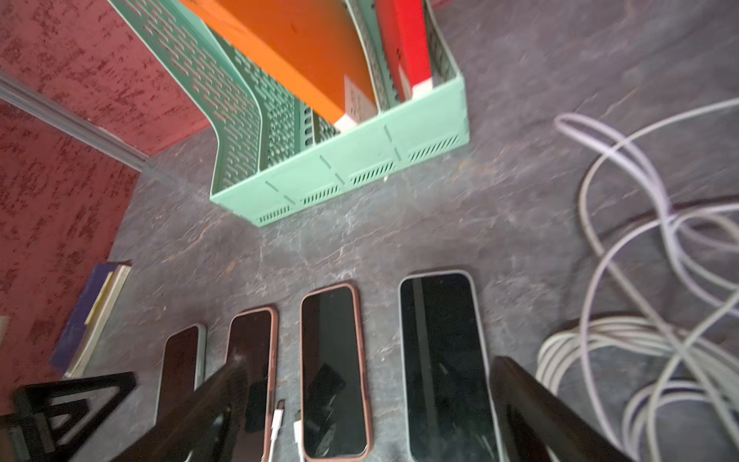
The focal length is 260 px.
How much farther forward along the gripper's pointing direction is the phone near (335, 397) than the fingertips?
98 mm along the approach axis.
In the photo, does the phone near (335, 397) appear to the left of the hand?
Yes.
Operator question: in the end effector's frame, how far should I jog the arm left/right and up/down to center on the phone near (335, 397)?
Move 31 mm left and 170 mm down.
